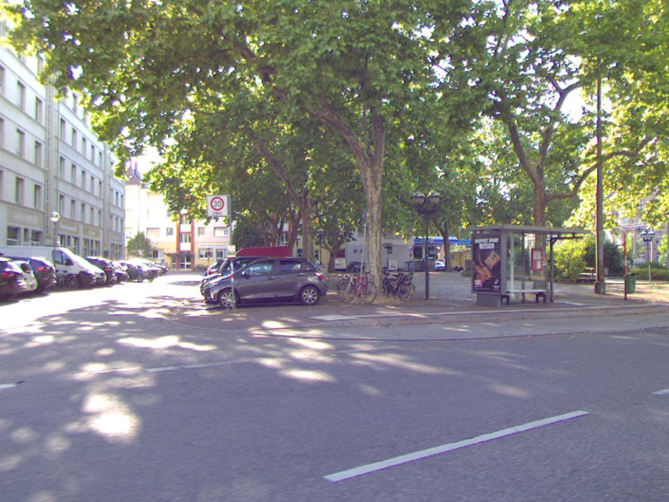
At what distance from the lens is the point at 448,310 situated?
1582cm

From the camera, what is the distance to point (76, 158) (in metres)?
55.8

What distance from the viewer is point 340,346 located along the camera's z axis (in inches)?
378

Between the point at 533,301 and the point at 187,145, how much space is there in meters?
24.1

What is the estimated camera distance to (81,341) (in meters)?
9.80

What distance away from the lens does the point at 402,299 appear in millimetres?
19211

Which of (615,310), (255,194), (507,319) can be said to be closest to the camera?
(507,319)

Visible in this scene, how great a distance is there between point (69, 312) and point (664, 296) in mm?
20104

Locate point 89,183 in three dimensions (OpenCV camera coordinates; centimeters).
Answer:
(-2491, -661, 6198)

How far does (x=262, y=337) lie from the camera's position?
10601 millimetres

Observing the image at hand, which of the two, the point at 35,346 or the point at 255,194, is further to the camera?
the point at 255,194

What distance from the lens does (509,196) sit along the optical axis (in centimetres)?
7544

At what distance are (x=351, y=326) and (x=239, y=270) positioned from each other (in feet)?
23.7

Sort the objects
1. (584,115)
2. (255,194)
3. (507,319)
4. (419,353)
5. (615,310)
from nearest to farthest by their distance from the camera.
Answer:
(419,353) < (507,319) < (615,310) < (584,115) < (255,194)

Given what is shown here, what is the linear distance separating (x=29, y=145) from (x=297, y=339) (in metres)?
39.0

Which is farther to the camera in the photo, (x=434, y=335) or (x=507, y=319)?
(x=507, y=319)

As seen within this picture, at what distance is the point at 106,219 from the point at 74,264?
132 feet

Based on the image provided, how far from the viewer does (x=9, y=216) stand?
38363mm

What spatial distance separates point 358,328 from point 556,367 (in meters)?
5.06

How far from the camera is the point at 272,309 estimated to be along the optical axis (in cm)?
1545

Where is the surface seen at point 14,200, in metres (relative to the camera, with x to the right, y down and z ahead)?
(-20.64, -3.08, 39.30)

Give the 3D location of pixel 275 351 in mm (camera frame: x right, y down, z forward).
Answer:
(-868, 1426, 9104)

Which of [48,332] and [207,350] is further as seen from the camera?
[48,332]
